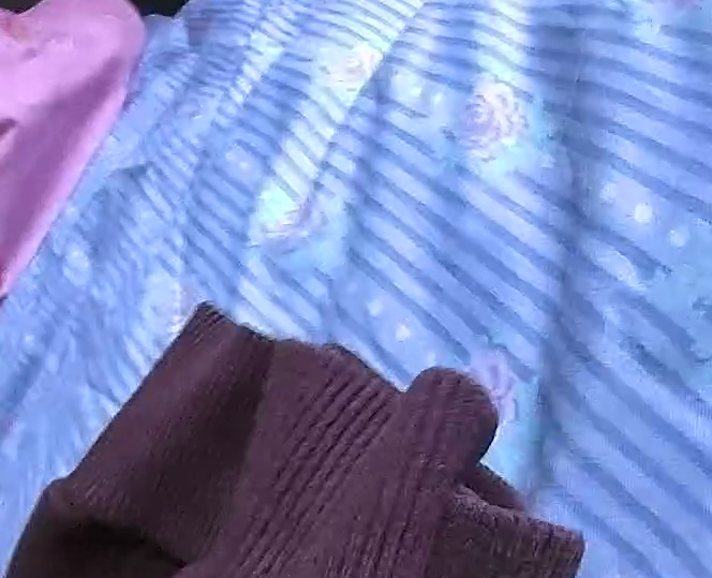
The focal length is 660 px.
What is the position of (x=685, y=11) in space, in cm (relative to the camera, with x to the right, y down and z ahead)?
(6.5, -6.1, 11.4)

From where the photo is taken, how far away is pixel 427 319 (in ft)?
0.462

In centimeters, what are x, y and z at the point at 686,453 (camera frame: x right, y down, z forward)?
(4.9, 2.1, 8.7)

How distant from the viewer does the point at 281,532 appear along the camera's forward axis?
0.079 metres

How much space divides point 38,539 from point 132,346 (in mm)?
131

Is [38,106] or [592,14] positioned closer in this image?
[592,14]

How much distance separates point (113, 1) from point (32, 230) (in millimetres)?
263

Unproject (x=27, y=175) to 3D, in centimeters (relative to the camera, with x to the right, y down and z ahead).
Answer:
(-21.9, -9.1, 41.4)

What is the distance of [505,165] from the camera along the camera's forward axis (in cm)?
14.2

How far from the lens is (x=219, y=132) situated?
0.907 feet

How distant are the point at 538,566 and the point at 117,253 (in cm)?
27.1

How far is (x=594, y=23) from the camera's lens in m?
0.136

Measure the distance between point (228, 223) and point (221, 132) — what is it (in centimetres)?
7.6

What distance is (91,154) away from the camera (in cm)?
44.5

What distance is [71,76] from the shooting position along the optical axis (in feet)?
1.430

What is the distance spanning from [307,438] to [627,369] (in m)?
0.054

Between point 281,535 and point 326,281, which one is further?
point 326,281

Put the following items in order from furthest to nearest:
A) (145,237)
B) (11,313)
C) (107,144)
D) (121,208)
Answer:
(107,144), (11,313), (121,208), (145,237)

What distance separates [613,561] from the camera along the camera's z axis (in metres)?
0.087

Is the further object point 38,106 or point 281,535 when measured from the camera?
point 38,106

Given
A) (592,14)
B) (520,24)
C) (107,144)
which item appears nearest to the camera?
(592,14)

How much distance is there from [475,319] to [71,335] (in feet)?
0.804

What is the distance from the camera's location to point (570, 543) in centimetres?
7.8
